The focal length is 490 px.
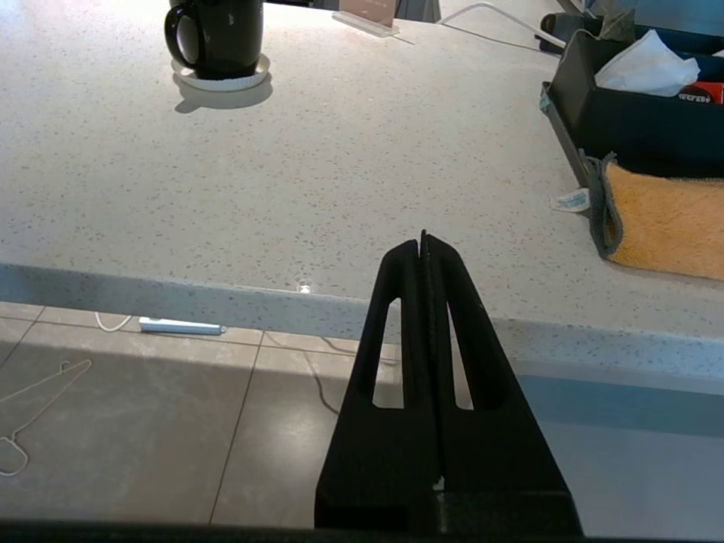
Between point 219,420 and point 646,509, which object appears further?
point 219,420

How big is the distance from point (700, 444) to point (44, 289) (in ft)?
2.76

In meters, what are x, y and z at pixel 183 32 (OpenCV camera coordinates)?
(-0.166, -0.223, 0.460)

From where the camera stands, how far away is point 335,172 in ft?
1.34

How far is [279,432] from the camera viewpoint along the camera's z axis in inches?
46.52

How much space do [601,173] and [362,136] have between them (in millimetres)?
213

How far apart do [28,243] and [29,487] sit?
102.1cm

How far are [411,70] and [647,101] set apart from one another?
262 mm

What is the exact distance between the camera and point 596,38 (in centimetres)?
47.5

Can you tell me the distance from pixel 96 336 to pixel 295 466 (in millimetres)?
656

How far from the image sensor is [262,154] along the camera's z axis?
1.391 ft

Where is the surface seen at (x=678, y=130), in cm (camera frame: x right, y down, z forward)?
(30.1, -13.4, 44.6)

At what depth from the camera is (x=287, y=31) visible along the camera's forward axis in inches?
25.57

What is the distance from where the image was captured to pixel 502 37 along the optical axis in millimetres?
678

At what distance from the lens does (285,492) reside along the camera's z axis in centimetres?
108.3

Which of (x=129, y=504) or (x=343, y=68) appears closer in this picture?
(x=343, y=68)

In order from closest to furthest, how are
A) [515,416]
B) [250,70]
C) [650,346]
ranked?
[515,416]
[650,346]
[250,70]

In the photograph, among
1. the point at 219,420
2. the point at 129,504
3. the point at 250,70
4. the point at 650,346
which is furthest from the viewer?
the point at 219,420

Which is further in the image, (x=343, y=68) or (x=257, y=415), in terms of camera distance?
(x=257, y=415)

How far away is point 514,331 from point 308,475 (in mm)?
934

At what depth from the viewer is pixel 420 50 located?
620 mm

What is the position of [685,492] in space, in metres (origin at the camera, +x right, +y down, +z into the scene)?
(0.450, 0.307, 0.648)

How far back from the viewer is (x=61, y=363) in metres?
1.28
